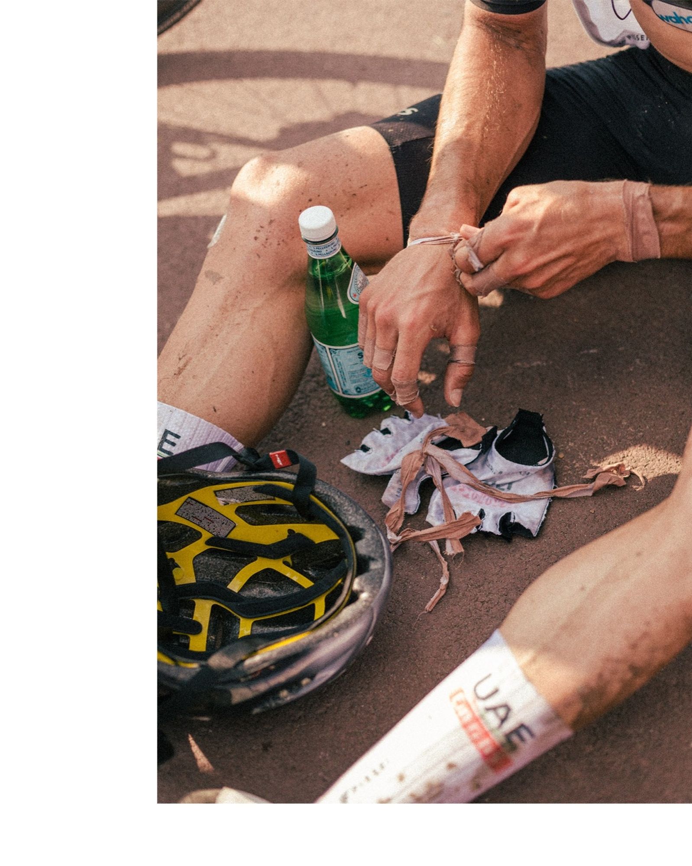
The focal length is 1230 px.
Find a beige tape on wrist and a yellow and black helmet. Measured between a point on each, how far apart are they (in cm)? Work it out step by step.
Beige tape on wrist: pixel (639, 223), depth ≈ 110.2 cm
Yellow and black helmet: pixel (261, 580), depth ≈ 112.8 cm
Gap in the image plane ≈ 47.0 cm
Depth gap = 112.8 − 110.2 = 2.6 cm
Straight-line distance = √(gap in the image plane² + depth gap²) = √(47.0² + 2.6²) = 47.1 cm
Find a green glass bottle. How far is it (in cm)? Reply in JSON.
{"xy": [337, 315], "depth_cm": 120.5}
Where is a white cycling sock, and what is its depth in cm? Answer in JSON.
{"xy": [457, 737], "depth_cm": 94.9}
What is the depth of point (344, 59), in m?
1.802
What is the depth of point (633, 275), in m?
1.359
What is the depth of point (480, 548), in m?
1.162
